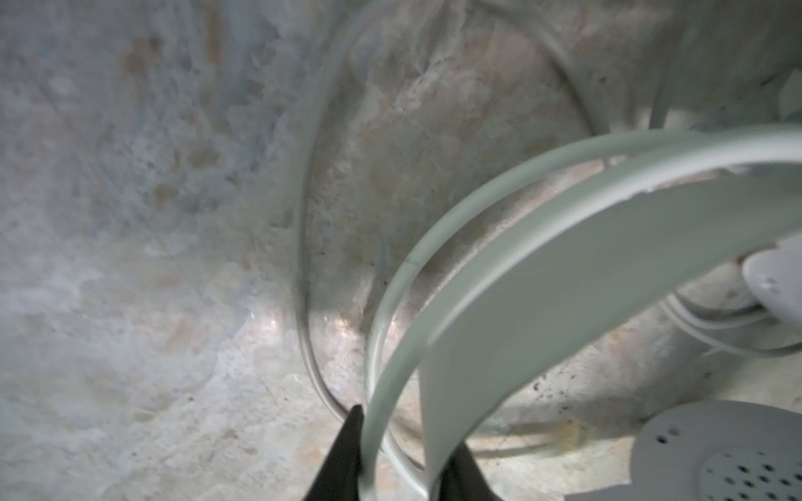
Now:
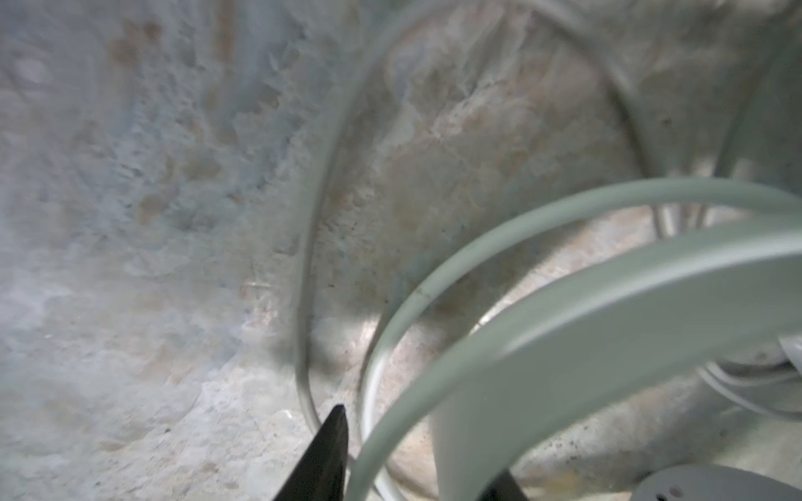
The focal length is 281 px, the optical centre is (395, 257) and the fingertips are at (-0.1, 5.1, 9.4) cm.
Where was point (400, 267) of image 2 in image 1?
[381, 232]
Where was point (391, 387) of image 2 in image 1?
[386, 346]
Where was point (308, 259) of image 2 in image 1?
[302, 231]
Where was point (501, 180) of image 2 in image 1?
[461, 145]
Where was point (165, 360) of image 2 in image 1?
[184, 333]
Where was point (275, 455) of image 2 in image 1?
[287, 418]
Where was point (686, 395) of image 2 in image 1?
[665, 338]
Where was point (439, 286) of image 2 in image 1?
[427, 252]
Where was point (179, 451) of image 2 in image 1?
[202, 419]
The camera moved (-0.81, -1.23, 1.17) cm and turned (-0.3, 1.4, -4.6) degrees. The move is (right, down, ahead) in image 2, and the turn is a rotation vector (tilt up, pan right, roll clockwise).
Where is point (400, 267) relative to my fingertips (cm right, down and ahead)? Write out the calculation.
Match in image 1: (381, 232)
Lens distortion: small
With the camera's turn undone = (381, 232) rotated by (0.3, -1.4, 4.6) degrees = (376, 229)
Shift in y = 229 - 267 = -38 px
Pixels from centre = 229 - 257 = -28 px
Depth = (focal length · move down - pixels from centre · move ahead) / shift = (281 · (-1.23) - (-28) · 1.17) / (-38) = (-345.63 - (-32.76)) / (-38) = -312.87 / (-38) = 8.2 cm
Right of the camera = (x - centre x) · depth / focal length = (400 - 395) · 8.2 / 281 = 0.1 cm
Down from the camera = (y - centre y) · depth / focal length = (267 - 257) · 8.2 / 281 = 0.3 cm
From the fingertips = (right, down, depth) - fingertips = (0.1, 0.3, 8.2) - (-0.1, 5.1, 9.4) = (0.2, -4.8, -1.2) cm
Would closing now pinch that exact spot? no
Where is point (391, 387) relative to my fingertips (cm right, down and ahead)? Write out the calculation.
Match in image 1: (386, 346)
Lens distortion: small
With the camera's turn undone = (386, 346) rotated by (0.3, -1.4, 4.6) degrees = (372, 343)
Shift in y = 343 - 387 = -44 px
Pixels from centre = 343 - 257 = 86 px
Depth = (focal length · move down - pixels from centre · move ahead) / shift = (281 · (-1.23) - 86 · 1.17) / (-44) = (-345.63 - 100.62) / (-44) = -446.25 / (-44) = 10.1 cm
Right of the camera ≈ -0.1 cm
Down from the camera ≈ 4.4 cm
From the fingertips = (right, down, depth) - fingertips = (-0.1, 4.4, 10.1) - (-0.1, 5.1, 9.4) = (0.0, -0.7, 0.7) cm
Would closing now pinch that exact spot? maybe
